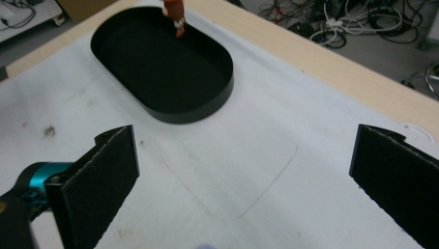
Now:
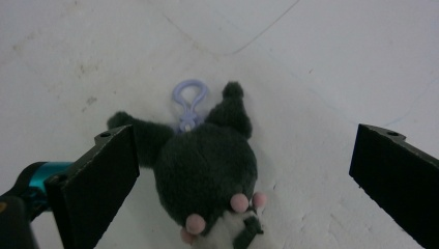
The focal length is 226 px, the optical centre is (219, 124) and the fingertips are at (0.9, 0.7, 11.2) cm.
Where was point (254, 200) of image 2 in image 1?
out of view
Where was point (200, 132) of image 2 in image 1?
out of view
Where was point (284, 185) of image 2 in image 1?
out of view
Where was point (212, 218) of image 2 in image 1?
out of view
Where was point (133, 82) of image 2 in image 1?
[159, 247]
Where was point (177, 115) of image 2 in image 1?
out of view
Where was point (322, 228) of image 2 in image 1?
out of view
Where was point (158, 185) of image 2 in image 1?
out of view
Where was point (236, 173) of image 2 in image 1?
out of view
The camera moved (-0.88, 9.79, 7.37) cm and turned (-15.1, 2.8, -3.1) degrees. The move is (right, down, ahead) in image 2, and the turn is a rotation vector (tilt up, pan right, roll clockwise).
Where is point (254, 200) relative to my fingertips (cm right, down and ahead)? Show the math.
Match in image 1: out of view, so can't triangulate
Depth by eye ≈ 13.0 cm
Right of the camera = (x - centre x) * depth / focal length = (254 - 219) * 13.0 / 226 = 2.0 cm
Down from the camera = (y - centre y) * depth / focal length = (200 - 124) * 13.0 / 226 = 4.4 cm
From the fingertips = (right, down, depth) - fingertips = (2.0, 4.4, 13.0) - (0.9, 0.7, 11.2) = (1.1, 3.7, 1.8) cm
Would the fingertips close on that exact spot? no
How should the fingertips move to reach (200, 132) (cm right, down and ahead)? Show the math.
Match in image 1: out of view, so can't triangulate
Depth by eye ≈ 12.9 cm
Right of the camera = (x - centre x) * depth / focal length = (200 - 219) * 12.9 / 226 = -1.1 cm
Down from the camera = (y - centre y) * depth / focal length = (132 - 124) * 12.9 / 226 = 0.5 cm
From the fingertips = (right, down, depth) - fingertips = (-1.1, 0.5, 12.9) - (0.9, 0.7, 11.2) = (-2.0, -0.2, 1.7) cm
Would the fingertips close on that exact spot? no
